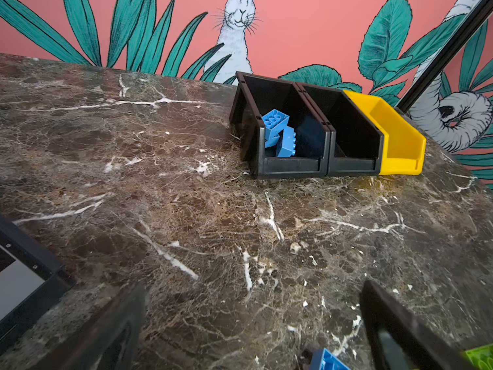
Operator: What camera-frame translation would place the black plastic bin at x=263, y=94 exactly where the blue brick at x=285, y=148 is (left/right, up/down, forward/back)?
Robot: 1.2 inches right, then 3.9 inches down, then 2.3 inches back.
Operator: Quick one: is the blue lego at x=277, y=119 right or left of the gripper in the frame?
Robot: Right.
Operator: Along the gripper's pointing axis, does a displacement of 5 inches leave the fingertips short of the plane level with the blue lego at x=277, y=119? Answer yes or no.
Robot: Yes.
